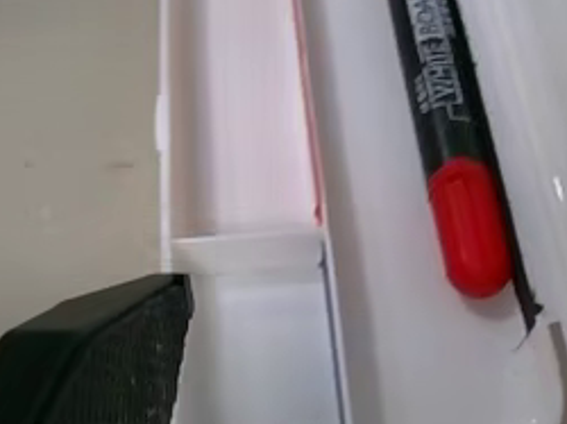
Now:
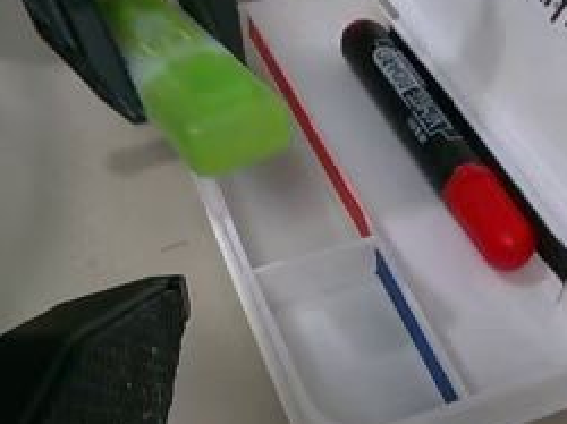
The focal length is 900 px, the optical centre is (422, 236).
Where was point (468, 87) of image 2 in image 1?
[499, 55]
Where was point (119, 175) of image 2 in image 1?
[82, 61]
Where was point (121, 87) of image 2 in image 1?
moved
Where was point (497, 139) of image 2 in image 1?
[509, 136]
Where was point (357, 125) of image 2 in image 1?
[368, 60]
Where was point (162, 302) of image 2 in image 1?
on the gripper
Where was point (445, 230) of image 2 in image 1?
[422, 224]
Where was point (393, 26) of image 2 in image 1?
out of view
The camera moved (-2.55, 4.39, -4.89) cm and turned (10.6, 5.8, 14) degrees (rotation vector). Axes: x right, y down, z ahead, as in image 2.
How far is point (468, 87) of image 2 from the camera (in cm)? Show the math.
In image 1: (499, 55)
Lens distortion: small
Corrected for the turn = (499, 55) rotated by (-10.6, -5.8, -14) degrees = (383, 221)
Shift in y = 221 - 87 = 134 px
Pixels from centre = 221 - 236 = -15 px
Depth = (focal length × move down - pixels from centre × move ahead) / shift = (900 × 4.39 - (-15) × (-4.89)) / 134 = (3951 - 73.35) / 134 = 3877.65 / 134 = 28.9 cm
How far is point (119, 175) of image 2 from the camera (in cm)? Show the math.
In image 1: (82, 61)
Lens distortion: small
Corrected for the turn = (82, 61) rotated by (-10.6, -5.8, -14) degrees = (-35, 325)
Shift in x = -35 - 119 = -154 px
Pixels from centre = -35 - 422 = -457 px
Depth = (focal length × move right - pixels from centre × move ahead) / shift = (900 × (-2.55) - (-457) × (-4.89)) / (-154) = (-2295 - 2234.73) / (-154) = -4529.73 / (-154) = 29.4 cm
